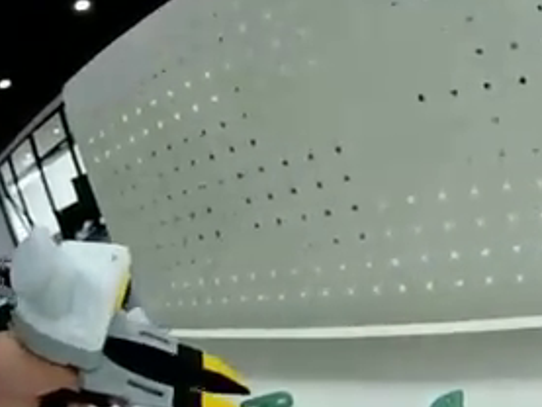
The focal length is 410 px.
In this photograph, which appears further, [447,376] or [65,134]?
[65,134]

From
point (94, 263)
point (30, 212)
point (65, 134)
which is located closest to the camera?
point (94, 263)

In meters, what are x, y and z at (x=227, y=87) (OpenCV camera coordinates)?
(-0.041, -0.108, 0.371)

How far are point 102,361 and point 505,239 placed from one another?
12.14 inches

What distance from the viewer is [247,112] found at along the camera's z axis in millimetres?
369

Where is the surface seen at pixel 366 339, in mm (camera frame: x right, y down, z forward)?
(90, 129, 370)

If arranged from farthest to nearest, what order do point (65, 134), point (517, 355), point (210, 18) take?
1. point (65, 134)
2. point (210, 18)
3. point (517, 355)

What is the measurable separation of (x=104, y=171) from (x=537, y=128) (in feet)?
1.539

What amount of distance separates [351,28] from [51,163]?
595.6 cm

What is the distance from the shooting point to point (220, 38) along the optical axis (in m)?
0.359

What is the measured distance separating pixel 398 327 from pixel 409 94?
21.6 centimetres

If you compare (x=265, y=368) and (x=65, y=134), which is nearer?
(x=265, y=368)

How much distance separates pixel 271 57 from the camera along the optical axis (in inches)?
13.43

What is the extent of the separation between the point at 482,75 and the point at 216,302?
1.191 feet

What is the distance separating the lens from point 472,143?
10.99 inches

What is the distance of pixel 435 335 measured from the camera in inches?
13.16

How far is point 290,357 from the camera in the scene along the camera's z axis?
388 mm

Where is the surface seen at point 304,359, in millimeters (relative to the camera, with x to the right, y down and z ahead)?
(30, 149, 376)

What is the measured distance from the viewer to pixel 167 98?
0.411 metres

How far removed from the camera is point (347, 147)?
1.089 ft

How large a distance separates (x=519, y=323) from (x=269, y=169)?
0.262 meters

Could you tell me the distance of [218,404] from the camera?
26.8cm

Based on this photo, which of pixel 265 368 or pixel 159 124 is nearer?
pixel 265 368
